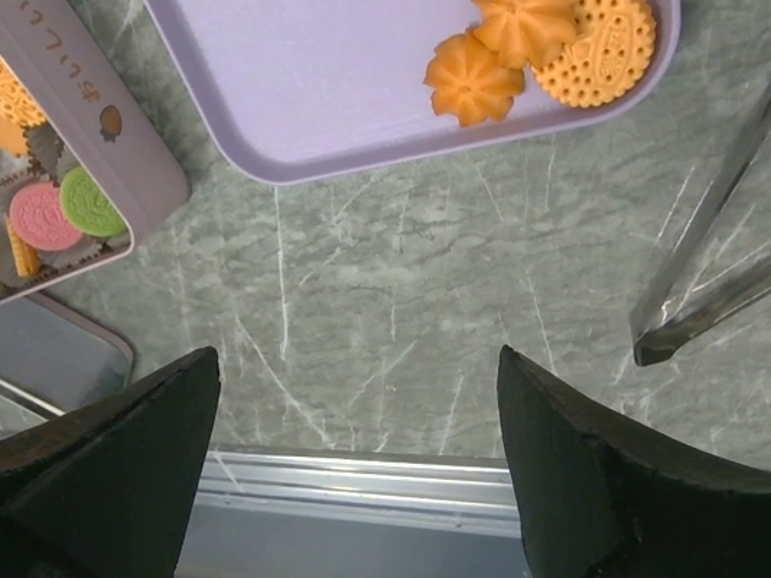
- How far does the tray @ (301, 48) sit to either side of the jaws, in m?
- 0.031 m left.
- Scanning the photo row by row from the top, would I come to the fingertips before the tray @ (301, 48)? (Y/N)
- N.
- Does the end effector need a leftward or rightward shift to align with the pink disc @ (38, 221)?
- Left.
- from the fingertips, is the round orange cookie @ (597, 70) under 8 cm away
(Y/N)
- N.
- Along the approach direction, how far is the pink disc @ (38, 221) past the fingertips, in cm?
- 17.8 cm.
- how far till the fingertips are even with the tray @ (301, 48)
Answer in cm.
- 17.9 cm.
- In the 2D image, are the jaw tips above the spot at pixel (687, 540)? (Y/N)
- Y.
